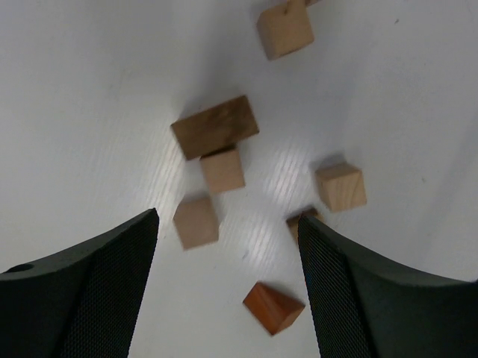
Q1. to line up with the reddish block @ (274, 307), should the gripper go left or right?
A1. Right

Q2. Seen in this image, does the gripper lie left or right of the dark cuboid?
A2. Right

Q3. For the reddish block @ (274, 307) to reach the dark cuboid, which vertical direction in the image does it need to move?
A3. Up

